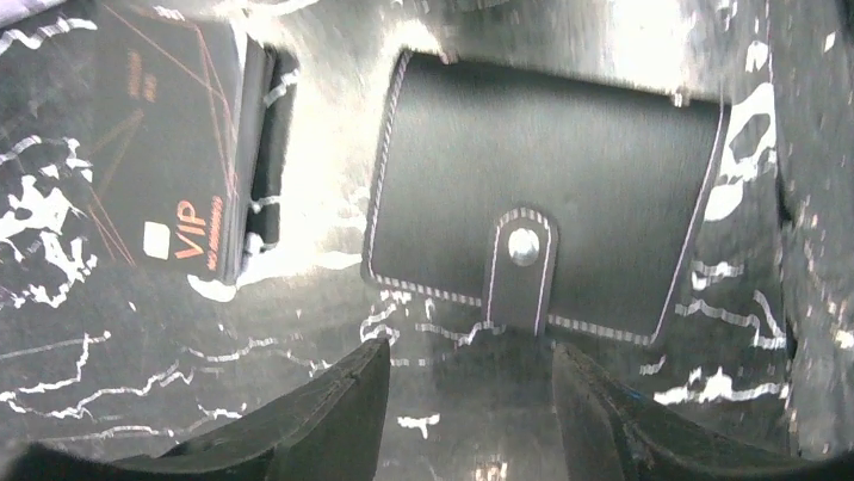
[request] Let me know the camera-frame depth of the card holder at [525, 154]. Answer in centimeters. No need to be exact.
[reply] About 16 cm from the camera.
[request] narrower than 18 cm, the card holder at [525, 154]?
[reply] Yes.
